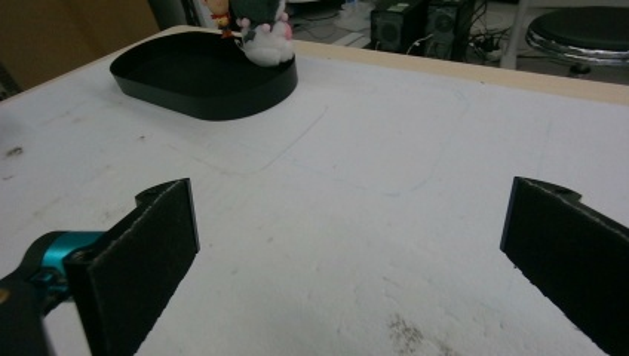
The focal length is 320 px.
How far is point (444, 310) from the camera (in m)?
0.18
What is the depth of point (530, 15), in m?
1.54
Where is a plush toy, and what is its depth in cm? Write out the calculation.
Pixel: (260, 15)
Edge pixels: (244, 35), (288, 24)
Size in the image = sqrt((288 - 244)**2 + (35 - 24)**2) = 45 px
Physical size ~ 5.6 cm
Depth = focal length * physical size / size in the image = 320 * 5.6 / 45 = 39.8 cm
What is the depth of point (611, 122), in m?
0.28
